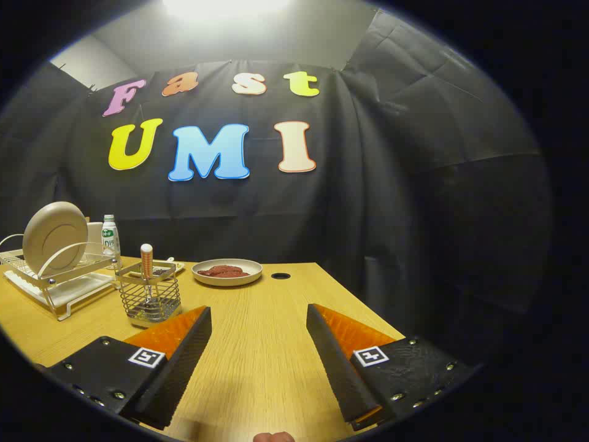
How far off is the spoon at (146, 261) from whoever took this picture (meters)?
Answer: 0.180m, roughly.
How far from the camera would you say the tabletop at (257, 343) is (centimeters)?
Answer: 21.3cm from the camera.
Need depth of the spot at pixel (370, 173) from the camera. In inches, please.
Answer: The camera is 32.3in from the spot at pixel (370, 173).
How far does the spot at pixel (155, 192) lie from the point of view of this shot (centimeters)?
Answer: It's roughly 70.9cm from the lens.
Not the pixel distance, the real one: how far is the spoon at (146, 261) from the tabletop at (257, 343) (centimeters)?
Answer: 18.4cm or so.
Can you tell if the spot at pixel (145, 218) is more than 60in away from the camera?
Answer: Nope.
